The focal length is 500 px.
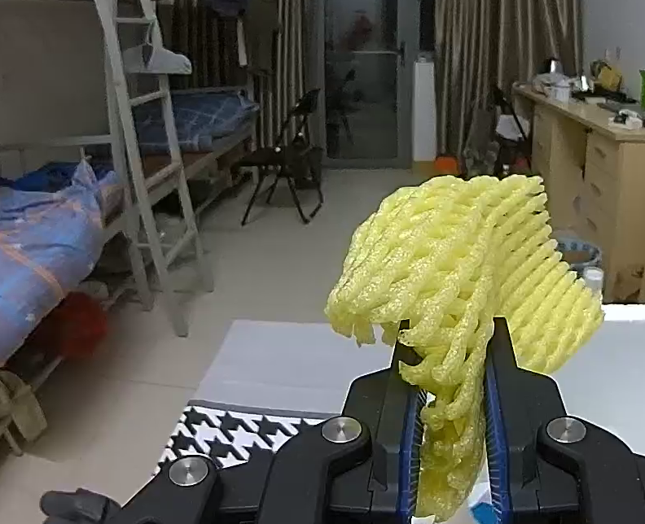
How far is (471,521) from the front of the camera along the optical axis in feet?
0.486

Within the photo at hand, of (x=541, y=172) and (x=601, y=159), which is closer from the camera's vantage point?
(x=601, y=159)

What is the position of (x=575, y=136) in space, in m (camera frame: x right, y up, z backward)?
(1.253, 0.626, -2.226)

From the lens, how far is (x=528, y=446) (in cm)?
7.6

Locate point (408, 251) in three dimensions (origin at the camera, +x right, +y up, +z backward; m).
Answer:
(0.019, 0.002, -0.109)

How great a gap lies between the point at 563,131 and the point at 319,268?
1.421 m

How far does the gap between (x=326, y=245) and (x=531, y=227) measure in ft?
8.336

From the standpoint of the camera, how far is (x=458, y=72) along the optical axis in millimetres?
3456

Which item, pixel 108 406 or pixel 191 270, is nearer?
pixel 108 406

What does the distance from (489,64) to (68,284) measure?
10.710 ft

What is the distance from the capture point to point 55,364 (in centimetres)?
159.2

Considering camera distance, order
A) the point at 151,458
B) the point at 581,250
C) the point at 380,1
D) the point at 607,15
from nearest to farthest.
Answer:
1. the point at 151,458
2. the point at 581,250
3. the point at 607,15
4. the point at 380,1

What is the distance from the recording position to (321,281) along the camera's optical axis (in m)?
2.308

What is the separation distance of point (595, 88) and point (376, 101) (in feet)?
5.854

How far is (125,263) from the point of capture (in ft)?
7.443

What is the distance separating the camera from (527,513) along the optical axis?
66 millimetres

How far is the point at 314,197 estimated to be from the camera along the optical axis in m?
3.437
